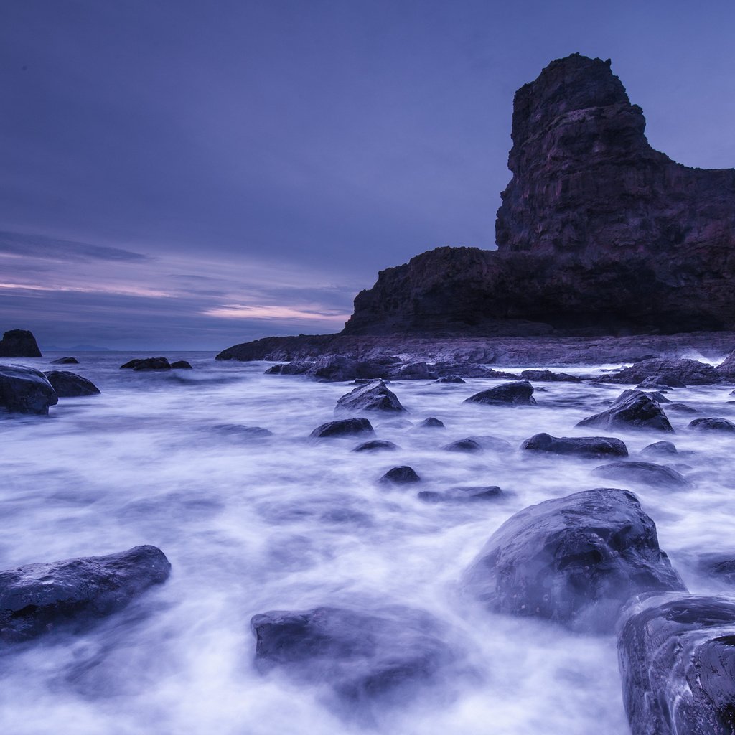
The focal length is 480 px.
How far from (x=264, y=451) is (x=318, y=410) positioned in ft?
9.53

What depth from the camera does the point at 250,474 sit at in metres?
3.60

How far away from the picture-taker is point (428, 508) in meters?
2.79

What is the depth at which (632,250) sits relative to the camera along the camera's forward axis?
103ft

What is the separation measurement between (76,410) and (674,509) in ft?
24.4

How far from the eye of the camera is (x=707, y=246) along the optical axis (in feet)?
99.1

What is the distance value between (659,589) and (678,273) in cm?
3545

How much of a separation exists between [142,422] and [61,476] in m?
2.83

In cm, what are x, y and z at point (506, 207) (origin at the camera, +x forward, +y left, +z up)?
(4284, -1245, 1432)

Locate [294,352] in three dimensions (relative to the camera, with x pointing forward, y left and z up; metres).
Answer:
(31.61, 4.82, 0.97)

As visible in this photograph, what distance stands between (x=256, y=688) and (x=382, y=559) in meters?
0.92

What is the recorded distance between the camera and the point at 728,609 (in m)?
1.16

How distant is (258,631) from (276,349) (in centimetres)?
3389

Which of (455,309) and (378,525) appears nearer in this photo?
(378,525)

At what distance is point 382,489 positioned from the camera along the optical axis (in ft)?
10.4

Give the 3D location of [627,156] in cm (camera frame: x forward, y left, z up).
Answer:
(3300, -1797, 1460)

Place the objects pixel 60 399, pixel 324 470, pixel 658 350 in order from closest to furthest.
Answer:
pixel 324 470 → pixel 60 399 → pixel 658 350

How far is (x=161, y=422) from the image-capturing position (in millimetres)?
6328

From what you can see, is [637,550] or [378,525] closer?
[637,550]

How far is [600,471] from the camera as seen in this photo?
3.43 metres

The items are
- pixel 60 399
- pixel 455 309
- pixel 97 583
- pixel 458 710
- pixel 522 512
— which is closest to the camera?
pixel 458 710

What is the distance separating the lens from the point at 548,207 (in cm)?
3562

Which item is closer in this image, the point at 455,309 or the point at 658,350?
the point at 658,350
